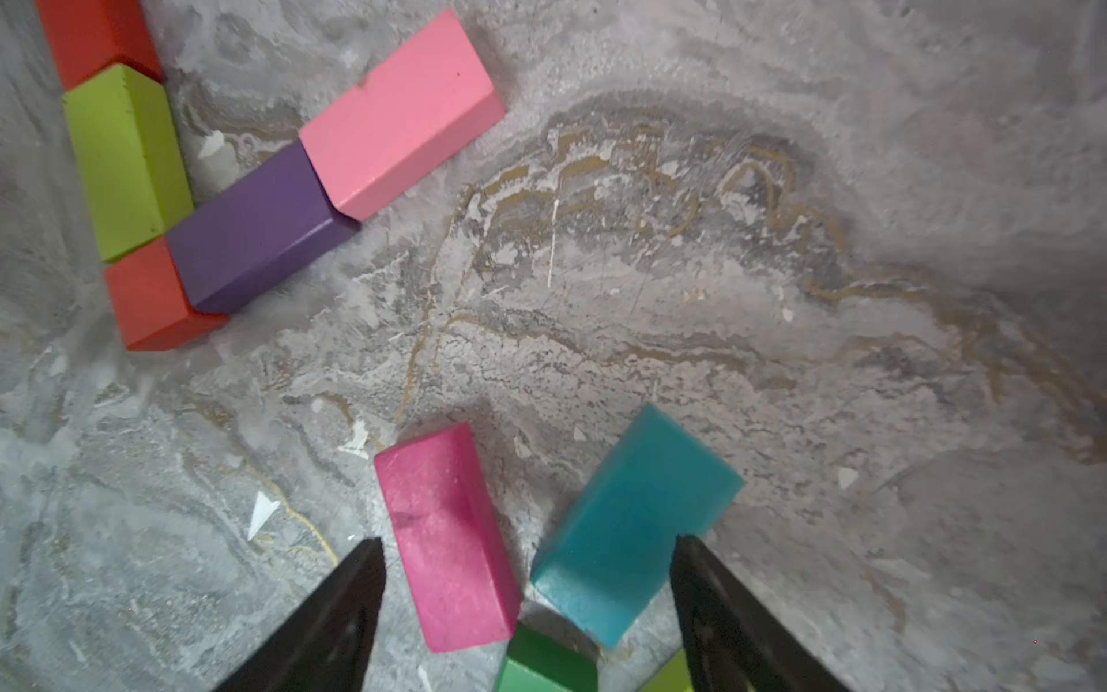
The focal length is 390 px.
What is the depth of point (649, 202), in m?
0.120
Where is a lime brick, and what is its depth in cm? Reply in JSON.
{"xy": [117, 109], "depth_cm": 13.7}
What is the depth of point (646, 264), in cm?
12.0
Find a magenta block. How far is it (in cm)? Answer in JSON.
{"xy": [428, 472], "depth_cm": 11.8}
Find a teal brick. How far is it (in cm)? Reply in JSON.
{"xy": [659, 491], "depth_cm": 10.4}
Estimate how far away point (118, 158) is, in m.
0.137
